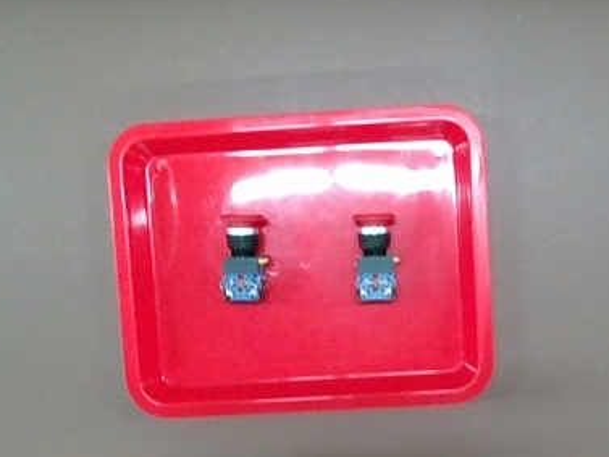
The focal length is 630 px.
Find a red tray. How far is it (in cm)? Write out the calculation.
Location: (309, 347)
Opposite edges: (118, 273), (486, 251)
Apparent span = sqrt((486 - 118)^2 + (273 - 251)^2) = 369 px
Real span: about 32.8 cm
Depth = focal length * real span / apparent span = 630 * 32.8 / 369 = 56.0 cm
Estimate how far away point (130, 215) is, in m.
0.560
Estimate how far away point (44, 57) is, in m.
0.572
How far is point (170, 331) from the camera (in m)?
0.590
